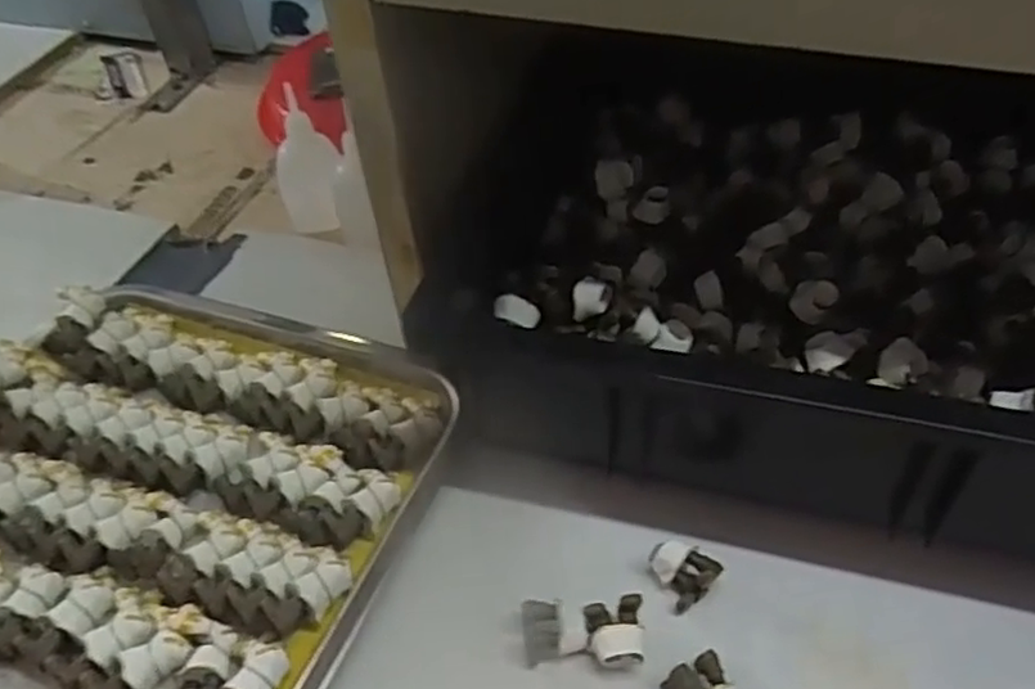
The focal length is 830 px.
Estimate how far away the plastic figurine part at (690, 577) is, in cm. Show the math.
Opposite edges: (657, 543), (702, 598)
Real size ≈ 3.1 cm
Apparent size = sqrt((702 - 657)^2 + (598 - 543)^2) = 71 px
Distance from the camera = focal length * real size / apparent size = 830 * 3.1 / 71 = 36.2 cm
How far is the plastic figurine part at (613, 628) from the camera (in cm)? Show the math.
Opposite edges: (624, 594), (623, 666)
Real size ≈ 3.0 cm
Apparent size = sqrt((624 - 623)^2 + (666 - 594)^2) = 72 px
Distance from the camera = focal length * real size / apparent size = 830 * 3.0 / 72 = 34.6 cm
